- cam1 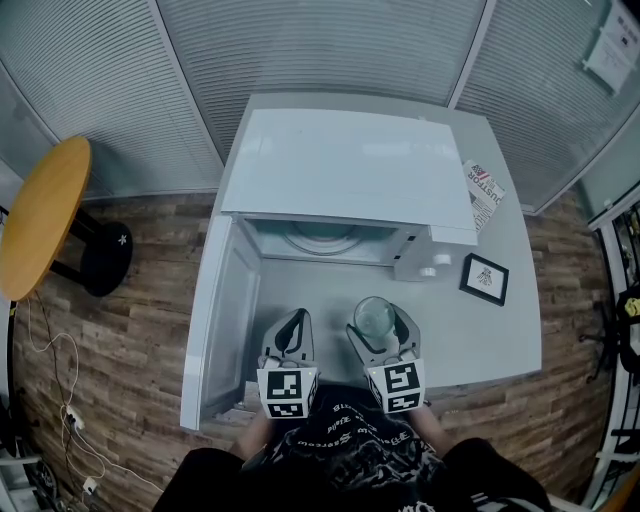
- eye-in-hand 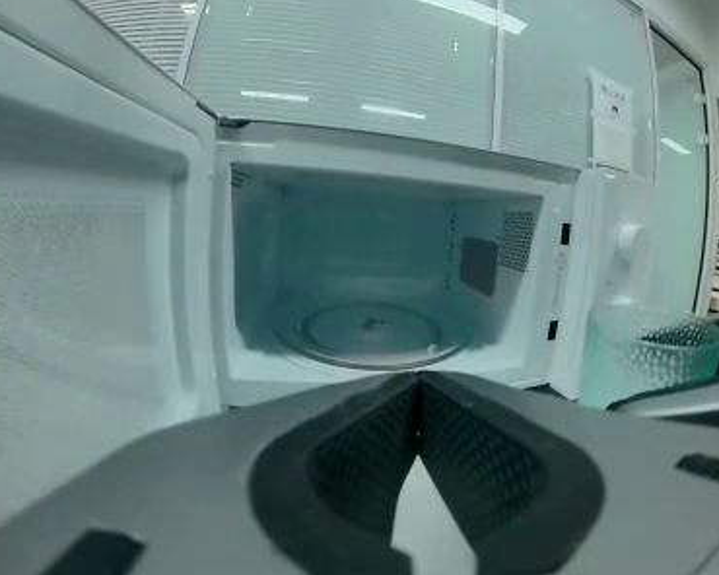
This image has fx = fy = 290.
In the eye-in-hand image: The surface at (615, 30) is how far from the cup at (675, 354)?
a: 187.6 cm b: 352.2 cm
a
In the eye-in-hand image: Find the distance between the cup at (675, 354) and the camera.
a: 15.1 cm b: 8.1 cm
b
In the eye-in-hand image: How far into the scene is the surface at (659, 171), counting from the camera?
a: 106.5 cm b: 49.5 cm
a
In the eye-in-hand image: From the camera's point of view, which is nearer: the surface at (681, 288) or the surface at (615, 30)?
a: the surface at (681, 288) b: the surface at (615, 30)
b
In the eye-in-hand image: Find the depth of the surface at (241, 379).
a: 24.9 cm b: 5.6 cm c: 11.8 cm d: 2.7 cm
a
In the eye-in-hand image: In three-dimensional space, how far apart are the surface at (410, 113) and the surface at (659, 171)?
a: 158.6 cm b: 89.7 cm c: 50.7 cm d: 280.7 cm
a
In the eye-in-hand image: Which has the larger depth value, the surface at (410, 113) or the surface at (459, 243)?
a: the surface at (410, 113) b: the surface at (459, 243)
a
